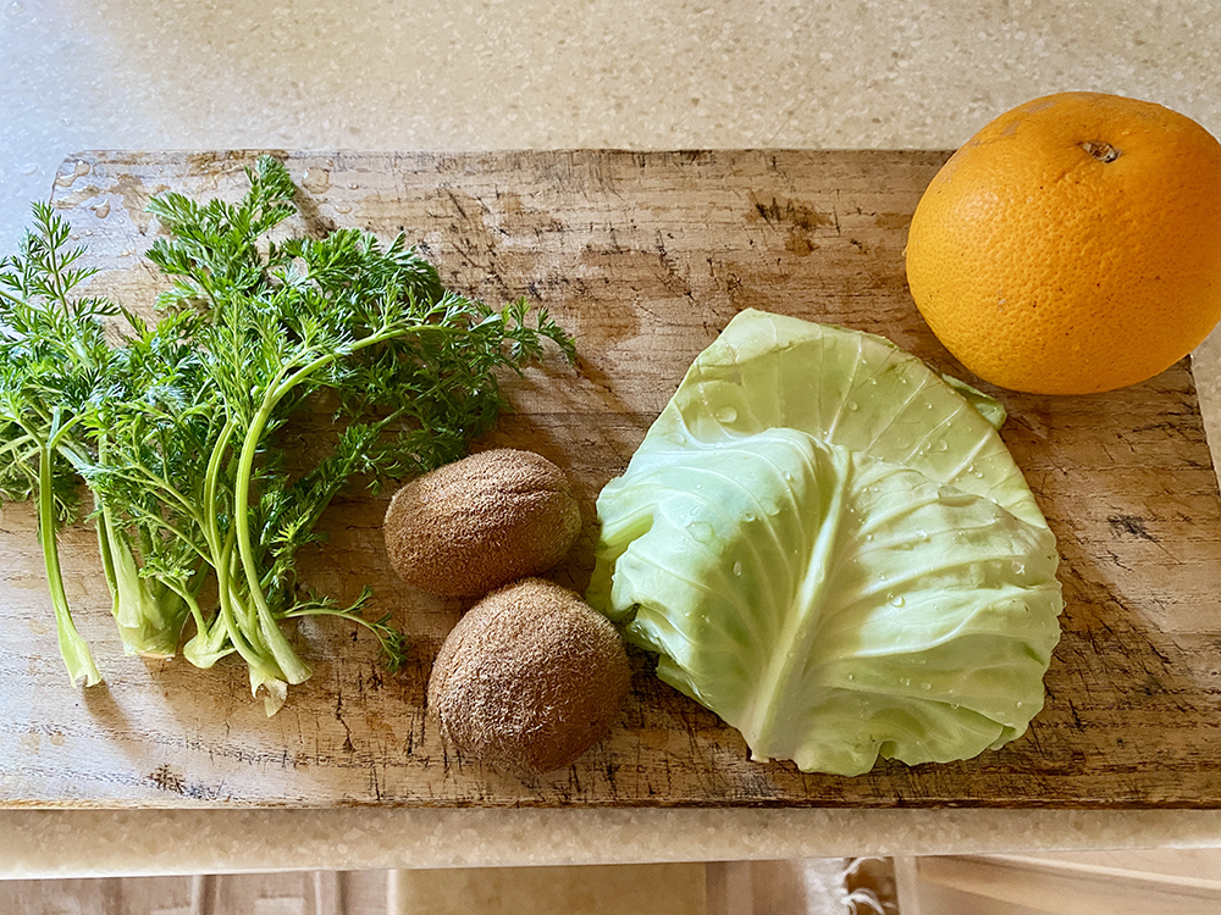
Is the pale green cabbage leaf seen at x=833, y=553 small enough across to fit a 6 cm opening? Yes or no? no
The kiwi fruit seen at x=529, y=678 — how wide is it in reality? approximately 5.1 cm
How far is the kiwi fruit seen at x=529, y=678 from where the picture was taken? approximately 37.8 cm
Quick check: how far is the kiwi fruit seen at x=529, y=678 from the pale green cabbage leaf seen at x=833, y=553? approximately 9.0 cm
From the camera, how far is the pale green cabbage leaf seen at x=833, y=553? approximately 37.8 cm
